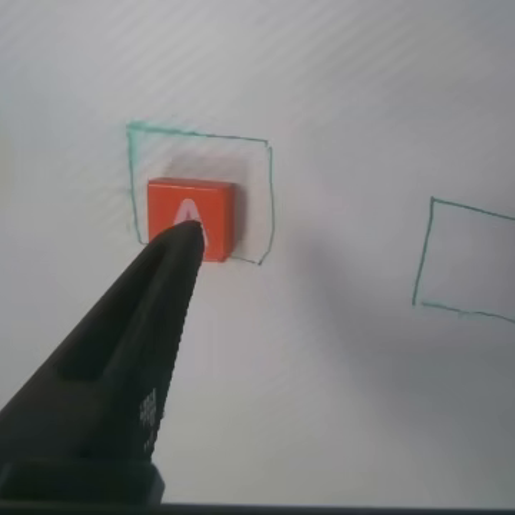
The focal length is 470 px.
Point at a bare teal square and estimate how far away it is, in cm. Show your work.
Position in the image: (475, 261)
Opposite edges: (469, 313), (489, 212)
Size in the image = √((489 − 469)² + (313 − 212)²) = 103 px
Physical size ≈ 4.4 cm
Depth = focal length × physical size ÷ size in the image = 470 × 4.4 ÷ 103 = 20.1 cm
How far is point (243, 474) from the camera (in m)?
0.226
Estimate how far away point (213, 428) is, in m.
0.219
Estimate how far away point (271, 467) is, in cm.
22.4
